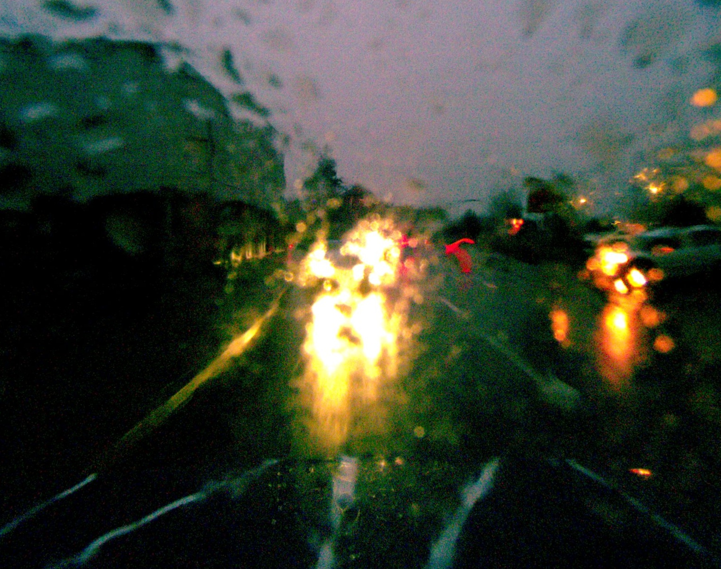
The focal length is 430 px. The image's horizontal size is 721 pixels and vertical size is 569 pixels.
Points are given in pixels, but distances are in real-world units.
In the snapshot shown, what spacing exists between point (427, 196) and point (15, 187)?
50.5 meters

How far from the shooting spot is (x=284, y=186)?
3777cm

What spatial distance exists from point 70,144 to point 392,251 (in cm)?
2180

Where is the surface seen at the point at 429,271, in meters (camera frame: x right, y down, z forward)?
(9.48, -1.92, 60.85)

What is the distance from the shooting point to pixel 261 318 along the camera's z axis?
9174mm

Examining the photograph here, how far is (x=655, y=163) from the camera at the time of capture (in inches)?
872

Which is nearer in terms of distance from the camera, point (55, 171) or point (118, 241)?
point (55, 171)

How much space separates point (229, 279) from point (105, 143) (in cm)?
682

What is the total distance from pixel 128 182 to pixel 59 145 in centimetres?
265

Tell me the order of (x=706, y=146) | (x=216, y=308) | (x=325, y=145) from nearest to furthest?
(x=216, y=308)
(x=706, y=146)
(x=325, y=145)

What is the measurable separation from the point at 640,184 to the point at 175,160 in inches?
926

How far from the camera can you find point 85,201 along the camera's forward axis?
16.3m

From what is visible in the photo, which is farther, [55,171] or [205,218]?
[205,218]

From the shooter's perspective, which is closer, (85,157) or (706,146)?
(85,157)

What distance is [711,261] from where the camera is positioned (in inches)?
482

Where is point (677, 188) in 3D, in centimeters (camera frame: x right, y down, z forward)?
(1545, -475, 2117)

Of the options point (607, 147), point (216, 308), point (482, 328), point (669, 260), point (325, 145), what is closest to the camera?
point (482, 328)

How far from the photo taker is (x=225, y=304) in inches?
430

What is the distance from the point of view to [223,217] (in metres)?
22.6

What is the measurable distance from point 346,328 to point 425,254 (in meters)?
48.7

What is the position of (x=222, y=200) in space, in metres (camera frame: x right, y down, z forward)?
(-7.29, -4.40, 22.16)

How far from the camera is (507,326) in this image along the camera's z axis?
8.24 meters

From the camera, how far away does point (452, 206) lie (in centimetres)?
5640
